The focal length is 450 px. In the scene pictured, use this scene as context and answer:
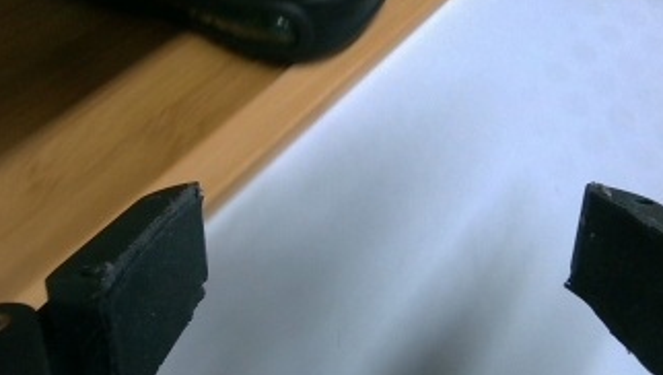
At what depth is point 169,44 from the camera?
0.626ft

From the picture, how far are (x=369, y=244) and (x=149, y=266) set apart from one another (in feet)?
0.282

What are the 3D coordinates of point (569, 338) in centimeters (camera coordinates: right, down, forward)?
(7.2, 4.6, 13.2)

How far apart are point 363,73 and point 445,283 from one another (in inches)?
3.52

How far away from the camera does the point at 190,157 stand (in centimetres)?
16.0

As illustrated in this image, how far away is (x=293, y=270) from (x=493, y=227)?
0.069m

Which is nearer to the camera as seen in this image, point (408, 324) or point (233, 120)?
point (408, 324)

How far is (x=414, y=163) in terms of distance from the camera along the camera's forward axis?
0.534 feet

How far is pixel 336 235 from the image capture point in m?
0.151

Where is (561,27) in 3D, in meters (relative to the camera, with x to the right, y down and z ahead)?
(0.102, -0.071, 0.191)

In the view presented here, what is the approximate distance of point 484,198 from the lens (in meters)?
0.155

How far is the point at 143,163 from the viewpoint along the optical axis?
16.3 cm

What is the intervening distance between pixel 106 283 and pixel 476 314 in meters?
0.109

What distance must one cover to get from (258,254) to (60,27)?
0.465 feet

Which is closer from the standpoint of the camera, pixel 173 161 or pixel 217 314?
pixel 217 314

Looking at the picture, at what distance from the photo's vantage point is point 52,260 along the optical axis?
5.77 inches

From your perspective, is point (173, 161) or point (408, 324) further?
point (173, 161)

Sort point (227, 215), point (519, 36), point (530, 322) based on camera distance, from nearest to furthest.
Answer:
1. point (530, 322)
2. point (227, 215)
3. point (519, 36)

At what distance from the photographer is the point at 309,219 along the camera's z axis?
0.155 meters

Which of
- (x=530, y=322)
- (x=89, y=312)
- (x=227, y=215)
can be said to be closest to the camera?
(x=89, y=312)

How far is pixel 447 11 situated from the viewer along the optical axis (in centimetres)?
19.9

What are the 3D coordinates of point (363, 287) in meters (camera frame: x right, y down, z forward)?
(0.010, 0.032, 0.143)

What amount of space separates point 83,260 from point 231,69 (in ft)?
0.420
